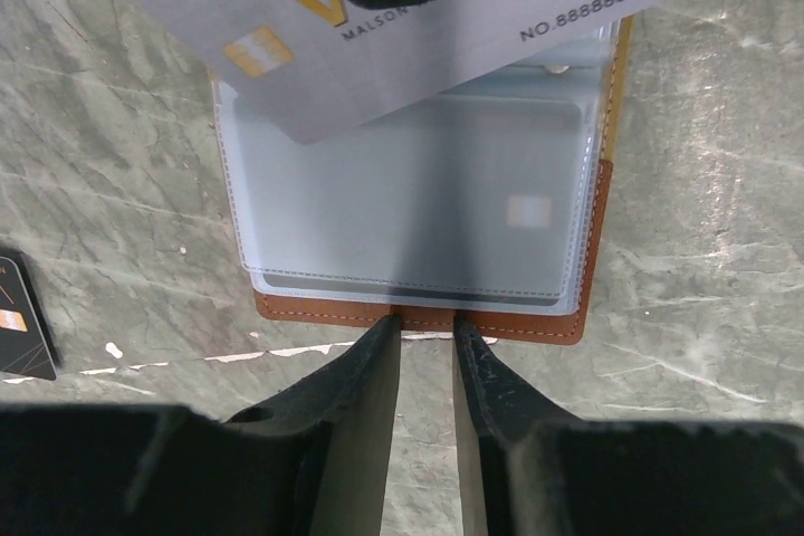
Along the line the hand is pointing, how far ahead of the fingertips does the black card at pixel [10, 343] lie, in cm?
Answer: 1.0 cm.
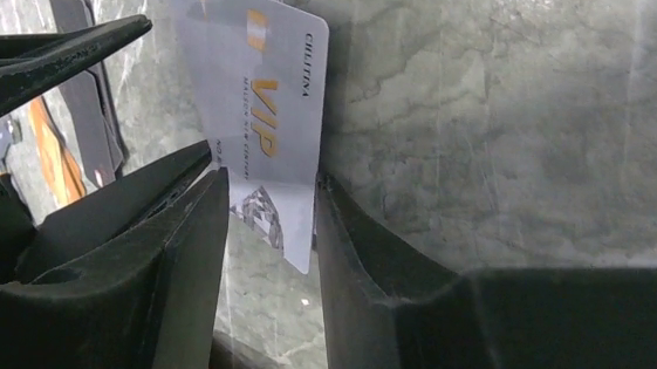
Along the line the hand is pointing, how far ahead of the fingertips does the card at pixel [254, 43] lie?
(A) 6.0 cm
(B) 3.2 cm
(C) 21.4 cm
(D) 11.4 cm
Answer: B
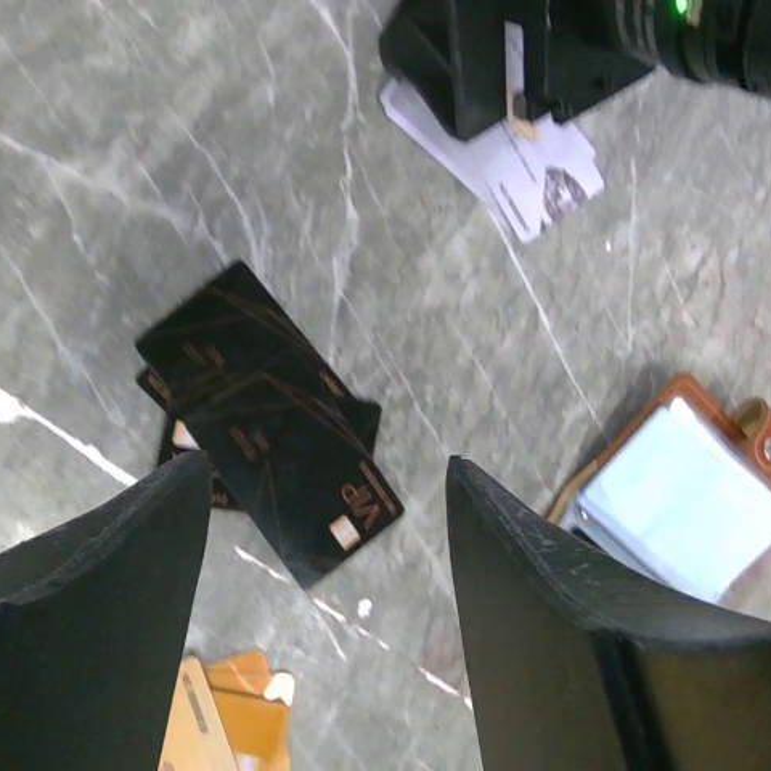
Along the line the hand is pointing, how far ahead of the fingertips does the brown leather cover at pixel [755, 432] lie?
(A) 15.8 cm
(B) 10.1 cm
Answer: B
